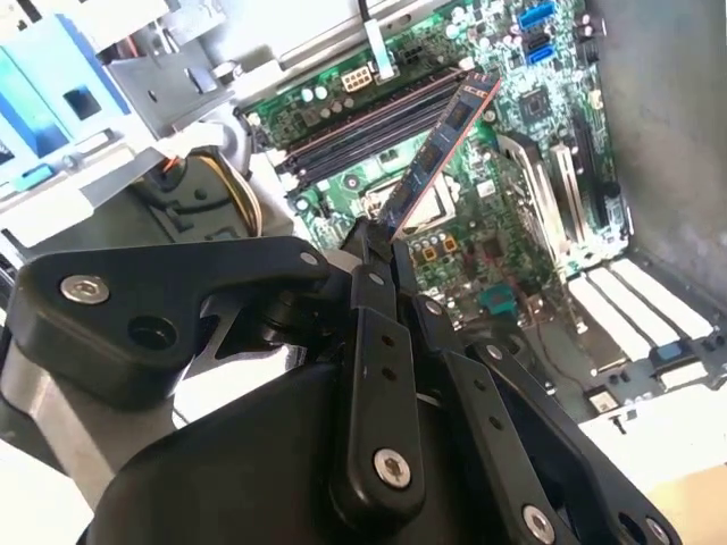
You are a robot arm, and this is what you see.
Query: Which one is closer to the lens, the green motherboard at x=506, y=169 or the ram at x=445, y=140, in this image?
Result: the ram
Query: How far into the scene is the surface at x=700, y=393, counting from the camera?
Result: 0.27 m
Query: camera to the surface at x=144, y=211 longer than camera to the surface at x=175, y=254? (yes/no)
Result: yes
Query: Find the depth of the surface at x=526, y=481.
Result: 0.07 m
Query: Estimate the camera's range to the surface at x=66, y=302.
Result: 0.07 m
